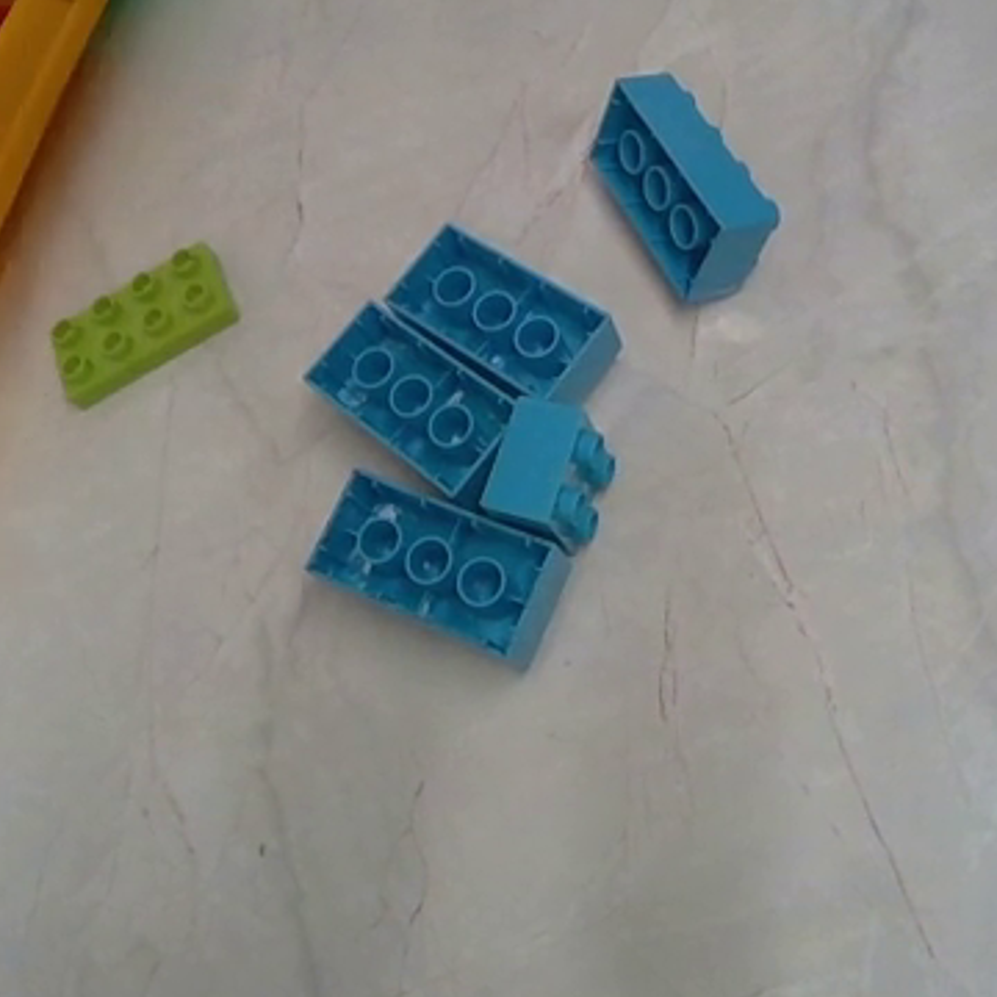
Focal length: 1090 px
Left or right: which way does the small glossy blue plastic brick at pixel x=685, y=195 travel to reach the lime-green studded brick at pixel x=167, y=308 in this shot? Left.
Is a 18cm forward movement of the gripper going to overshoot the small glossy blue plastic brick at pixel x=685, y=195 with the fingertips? No.
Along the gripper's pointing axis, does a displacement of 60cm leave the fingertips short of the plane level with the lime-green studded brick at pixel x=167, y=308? No.
